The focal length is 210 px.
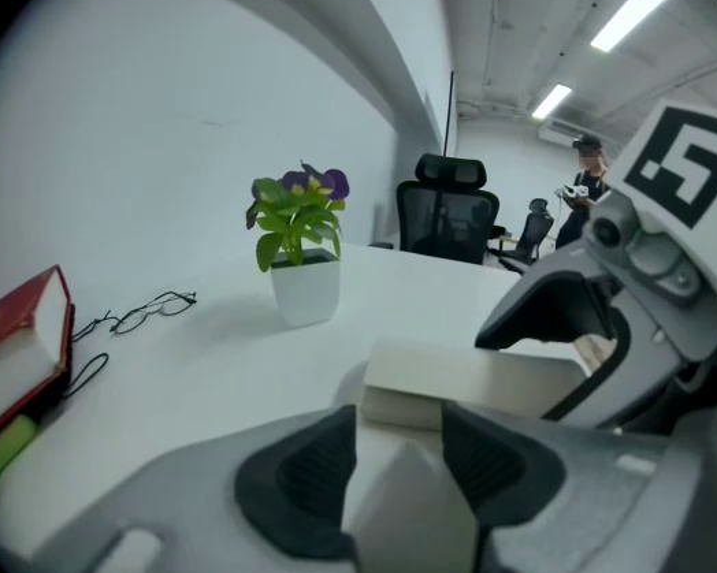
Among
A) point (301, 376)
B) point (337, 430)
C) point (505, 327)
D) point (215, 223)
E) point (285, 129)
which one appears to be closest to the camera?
point (337, 430)

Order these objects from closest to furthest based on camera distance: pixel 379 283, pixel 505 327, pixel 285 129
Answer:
1. pixel 505 327
2. pixel 379 283
3. pixel 285 129

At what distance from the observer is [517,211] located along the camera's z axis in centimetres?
265.2

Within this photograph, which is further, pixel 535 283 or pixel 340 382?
pixel 340 382

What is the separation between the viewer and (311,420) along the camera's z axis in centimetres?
7.2

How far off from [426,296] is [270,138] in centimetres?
47.1

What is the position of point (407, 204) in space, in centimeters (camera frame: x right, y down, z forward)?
(22.2, -39.5, 93.7)

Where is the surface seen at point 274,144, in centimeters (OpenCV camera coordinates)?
(-19.7, -32.4, 42.0)

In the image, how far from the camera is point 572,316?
0.096 m

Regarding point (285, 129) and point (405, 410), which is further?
point (285, 129)

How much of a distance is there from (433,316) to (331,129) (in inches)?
25.64

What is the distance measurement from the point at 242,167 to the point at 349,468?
19.62 inches

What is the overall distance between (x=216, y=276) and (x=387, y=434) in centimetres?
36.5

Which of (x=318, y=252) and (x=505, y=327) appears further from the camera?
(x=318, y=252)

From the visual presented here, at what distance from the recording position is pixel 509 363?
10.8 centimetres

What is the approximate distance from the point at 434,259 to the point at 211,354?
45.7 cm

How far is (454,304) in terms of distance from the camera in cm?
26.3

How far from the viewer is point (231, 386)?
13.8cm

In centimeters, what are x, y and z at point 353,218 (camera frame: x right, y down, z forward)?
(-2.2, -27.8, 82.8)

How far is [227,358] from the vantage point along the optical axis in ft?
0.542

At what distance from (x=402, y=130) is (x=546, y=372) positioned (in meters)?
1.430

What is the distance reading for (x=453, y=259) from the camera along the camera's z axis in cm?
94.5

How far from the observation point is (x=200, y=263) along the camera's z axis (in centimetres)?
34.7
